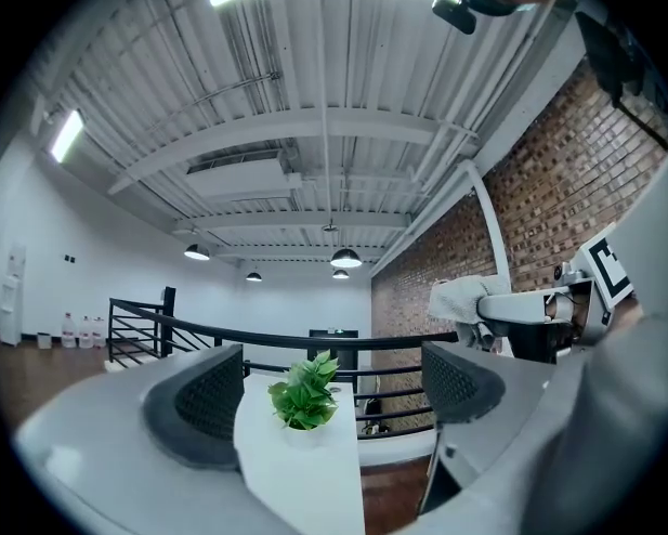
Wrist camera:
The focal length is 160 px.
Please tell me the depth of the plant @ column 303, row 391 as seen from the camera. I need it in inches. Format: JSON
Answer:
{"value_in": 14.9}
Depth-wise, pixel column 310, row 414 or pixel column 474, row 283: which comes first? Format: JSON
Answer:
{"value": "pixel column 474, row 283"}
